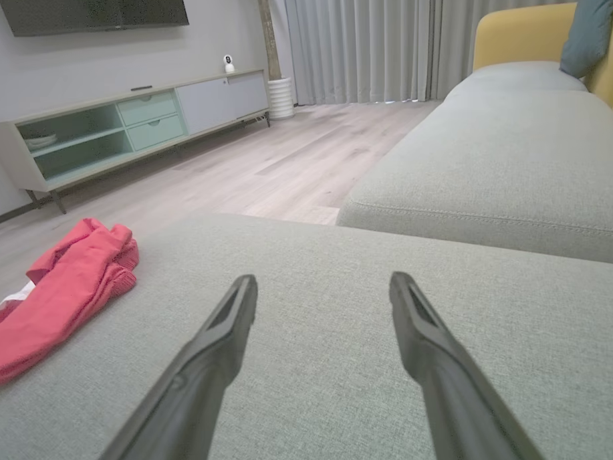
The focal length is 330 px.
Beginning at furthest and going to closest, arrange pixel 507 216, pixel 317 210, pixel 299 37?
1. pixel 299 37
2. pixel 317 210
3. pixel 507 216

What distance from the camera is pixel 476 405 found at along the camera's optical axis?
59 millimetres

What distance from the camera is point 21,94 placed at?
1900 millimetres

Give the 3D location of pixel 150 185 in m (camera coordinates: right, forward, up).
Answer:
(-0.960, 2.080, 0.270)

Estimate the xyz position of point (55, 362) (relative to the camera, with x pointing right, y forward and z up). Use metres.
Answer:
(-0.230, 0.293, -0.121)

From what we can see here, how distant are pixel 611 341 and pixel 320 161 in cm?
188.3

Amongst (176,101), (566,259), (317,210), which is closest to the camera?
(566,259)

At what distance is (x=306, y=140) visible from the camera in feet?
8.497

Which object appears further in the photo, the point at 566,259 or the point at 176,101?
the point at 176,101

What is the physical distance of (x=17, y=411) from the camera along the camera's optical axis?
0.834 feet

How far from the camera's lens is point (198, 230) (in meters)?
0.518

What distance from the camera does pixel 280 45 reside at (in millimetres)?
3718

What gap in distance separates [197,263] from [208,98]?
2475 millimetres

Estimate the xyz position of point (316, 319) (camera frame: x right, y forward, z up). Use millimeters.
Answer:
(9, 279, -78)

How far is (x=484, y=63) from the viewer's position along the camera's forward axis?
2.406 metres

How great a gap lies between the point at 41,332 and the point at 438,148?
728 mm

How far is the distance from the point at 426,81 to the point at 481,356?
3.676 metres

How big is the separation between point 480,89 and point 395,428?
1523mm

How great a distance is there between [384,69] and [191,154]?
2235 millimetres

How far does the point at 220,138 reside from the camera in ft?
10.050

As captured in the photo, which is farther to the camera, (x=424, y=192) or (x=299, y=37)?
(x=299, y=37)

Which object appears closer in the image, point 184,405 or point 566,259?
point 184,405

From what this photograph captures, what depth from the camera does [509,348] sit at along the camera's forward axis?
22.0 cm
